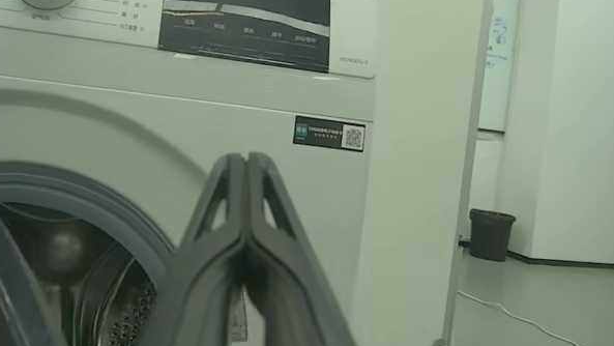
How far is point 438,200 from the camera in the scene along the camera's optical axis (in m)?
1.288

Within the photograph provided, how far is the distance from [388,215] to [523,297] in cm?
183.5

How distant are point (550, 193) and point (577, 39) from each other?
0.992m

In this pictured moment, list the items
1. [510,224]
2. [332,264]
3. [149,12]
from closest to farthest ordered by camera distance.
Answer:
[149,12] → [332,264] → [510,224]

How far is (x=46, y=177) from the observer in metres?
0.388

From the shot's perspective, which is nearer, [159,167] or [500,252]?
[159,167]

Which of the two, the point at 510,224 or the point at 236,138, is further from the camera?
the point at 510,224

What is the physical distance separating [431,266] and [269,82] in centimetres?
98.7

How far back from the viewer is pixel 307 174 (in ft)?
1.465

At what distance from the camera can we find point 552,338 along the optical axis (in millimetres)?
2241

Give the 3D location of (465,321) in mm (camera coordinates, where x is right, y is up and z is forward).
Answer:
(627, -590, 2291)

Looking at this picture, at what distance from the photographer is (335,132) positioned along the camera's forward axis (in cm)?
45.0

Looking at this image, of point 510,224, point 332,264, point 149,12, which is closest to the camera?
point 149,12

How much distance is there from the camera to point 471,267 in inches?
128.57

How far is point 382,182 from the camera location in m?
1.224

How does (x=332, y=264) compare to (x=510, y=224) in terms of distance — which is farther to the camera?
(x=510, y=224)

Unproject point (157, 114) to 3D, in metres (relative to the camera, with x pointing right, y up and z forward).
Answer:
(-0.119, 0.045, 0.398)

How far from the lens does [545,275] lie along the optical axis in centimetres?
339.0

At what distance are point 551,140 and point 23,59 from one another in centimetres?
355.9

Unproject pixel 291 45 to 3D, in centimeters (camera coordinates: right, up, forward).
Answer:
(-1.3, 10.7, 42.6)

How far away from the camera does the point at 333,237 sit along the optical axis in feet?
1.520

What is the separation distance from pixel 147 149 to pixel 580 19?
143.10 inches

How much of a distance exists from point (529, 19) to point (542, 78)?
1.368ft
